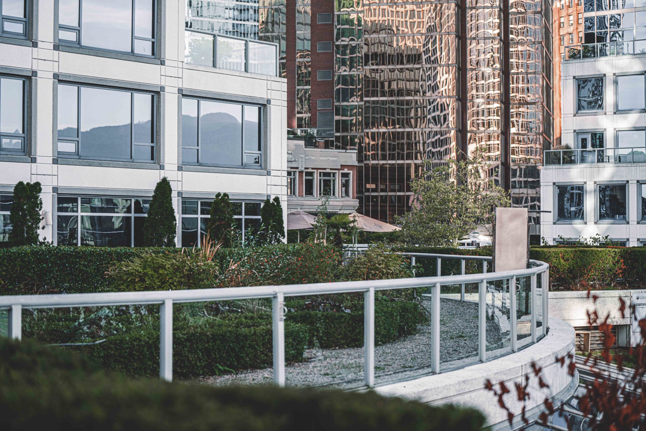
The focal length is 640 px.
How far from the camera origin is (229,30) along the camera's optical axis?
2985 inches

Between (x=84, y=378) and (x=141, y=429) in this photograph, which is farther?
(x=84, y=378)

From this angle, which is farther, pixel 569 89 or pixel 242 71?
pixel 569 89

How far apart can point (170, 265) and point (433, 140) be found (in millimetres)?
60200

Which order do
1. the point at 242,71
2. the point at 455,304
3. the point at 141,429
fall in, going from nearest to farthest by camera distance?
the point at 141,429, the point at 455,304, the point at 242,71

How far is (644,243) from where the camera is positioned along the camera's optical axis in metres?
37.2

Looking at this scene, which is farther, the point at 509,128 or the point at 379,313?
the point at 509,128

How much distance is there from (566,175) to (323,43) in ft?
126

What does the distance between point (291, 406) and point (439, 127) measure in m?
68.4

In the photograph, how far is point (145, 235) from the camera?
2200 cm

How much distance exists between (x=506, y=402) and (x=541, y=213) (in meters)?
41.3

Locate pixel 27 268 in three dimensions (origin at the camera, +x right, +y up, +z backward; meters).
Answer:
(-7.14, -1.28, -15.52)

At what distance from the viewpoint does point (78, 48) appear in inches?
835

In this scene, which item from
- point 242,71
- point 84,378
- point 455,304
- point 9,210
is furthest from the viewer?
point 242,71

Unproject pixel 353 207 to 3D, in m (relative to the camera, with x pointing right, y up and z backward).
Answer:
(2.47, 0.63, -52.09)

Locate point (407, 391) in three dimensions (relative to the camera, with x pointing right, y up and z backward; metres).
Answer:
(0.79, -1.66, -6.05)

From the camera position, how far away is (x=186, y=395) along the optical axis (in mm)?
2432

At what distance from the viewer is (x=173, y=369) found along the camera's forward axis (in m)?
5.32

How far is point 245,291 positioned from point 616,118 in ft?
128

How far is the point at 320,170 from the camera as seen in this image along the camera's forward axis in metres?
52.2

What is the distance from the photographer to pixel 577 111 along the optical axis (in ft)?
131

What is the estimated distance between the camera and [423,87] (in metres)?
69.8

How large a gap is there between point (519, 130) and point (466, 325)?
66.7 m
